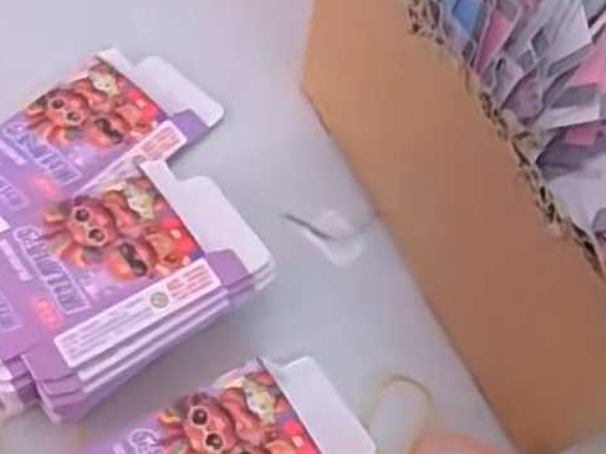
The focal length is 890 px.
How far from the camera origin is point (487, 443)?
0.457 m

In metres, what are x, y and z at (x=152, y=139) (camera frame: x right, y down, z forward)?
(-0.088, -0.051, 0.517)

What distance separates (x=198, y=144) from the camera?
0.526m

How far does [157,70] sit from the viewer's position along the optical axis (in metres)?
0.552

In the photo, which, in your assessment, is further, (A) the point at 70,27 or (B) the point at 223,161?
(A) the point at 70,27

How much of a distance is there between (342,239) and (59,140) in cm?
17.3

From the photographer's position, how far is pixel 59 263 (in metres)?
0.432

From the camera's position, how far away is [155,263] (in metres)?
0.439

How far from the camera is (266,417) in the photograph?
0.427 meters

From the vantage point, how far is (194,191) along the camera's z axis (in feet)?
1.559

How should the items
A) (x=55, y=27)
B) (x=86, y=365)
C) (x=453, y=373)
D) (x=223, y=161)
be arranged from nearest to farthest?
(x=86, y=365), (x=453, y=373), (x=223, y=161), (x=55, y=27)

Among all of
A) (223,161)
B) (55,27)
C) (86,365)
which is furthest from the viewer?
(55,27)

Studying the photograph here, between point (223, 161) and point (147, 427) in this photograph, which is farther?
point (223, 161)

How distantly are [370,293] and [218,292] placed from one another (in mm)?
92

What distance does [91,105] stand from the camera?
519 millimetres

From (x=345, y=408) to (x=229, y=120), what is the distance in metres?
0.186

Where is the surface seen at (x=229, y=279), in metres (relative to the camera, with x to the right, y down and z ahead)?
(-0.037, 0.027, 0.446)

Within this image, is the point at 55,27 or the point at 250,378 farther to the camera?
the point at 55,27

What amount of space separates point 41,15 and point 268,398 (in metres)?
0.400

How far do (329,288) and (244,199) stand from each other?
76mm

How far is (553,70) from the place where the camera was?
1.435 feet

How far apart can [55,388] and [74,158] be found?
154 mm

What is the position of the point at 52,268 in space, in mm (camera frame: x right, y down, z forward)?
(-124, 20, 429)
